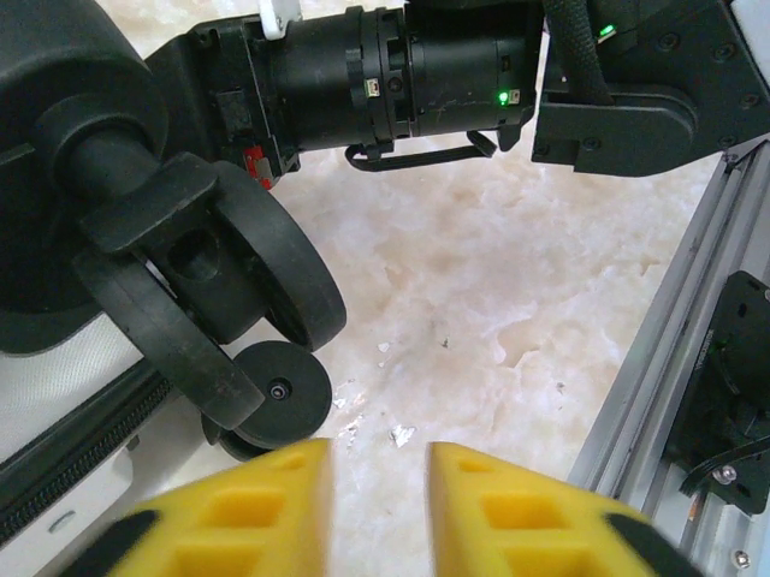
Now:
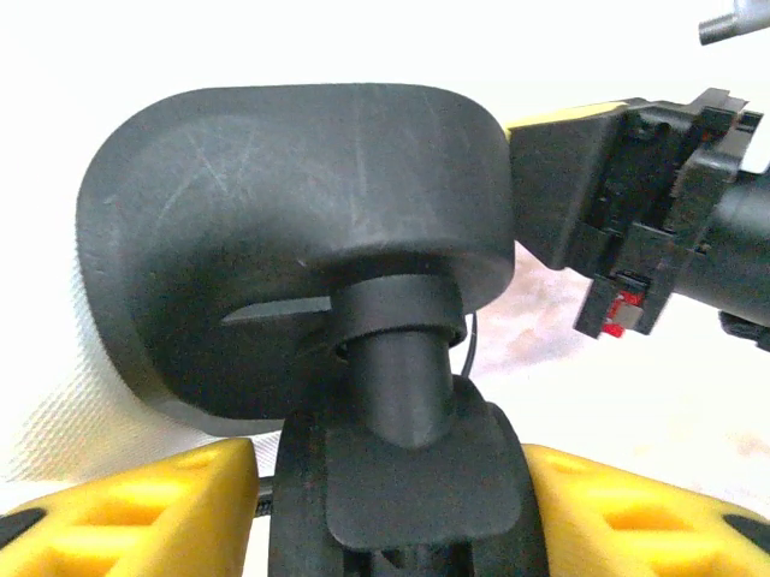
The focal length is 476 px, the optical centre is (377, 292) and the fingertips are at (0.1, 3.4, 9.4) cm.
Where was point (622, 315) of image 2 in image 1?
[261, 170]
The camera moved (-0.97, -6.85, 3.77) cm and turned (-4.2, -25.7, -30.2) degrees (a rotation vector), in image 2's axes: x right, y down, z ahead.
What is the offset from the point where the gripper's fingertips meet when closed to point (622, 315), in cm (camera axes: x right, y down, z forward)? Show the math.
In image 1: (261, 170)
Lens distortion: small
Without the rotation = (261, 170) rotated by (4.2, 25.7, 30.2) degrees = (560, 143)
Shift in y = 143 - 315 = -172 px
Pixels from centre = 143 - 292 = -149 px
Depth = (focal length · move down - pixels from centre · move ahead) / shift = (476 · (-6.85) - (-149) · 3.77) / (-172) = (-3260.6 - (-561.73)) / (-172) = -2698.87 / (-172) = 15.7 cm
Right of the camera = (x - centre x) · depth / focal length = (622 - 377) · 15.7 / 476 = 8.1 cm
Down from the camera = (y - centre y) · depth / focal length = (315 - 292) · 15.7 / 476 = 0.8 cm
Offset = (right, down, depth) - fingertips = (8.1, 0.8, 15.7) - (0.1, 3.4, 9.4) = (8.0, -2.6, 6.3) cm
Between the fingers? no
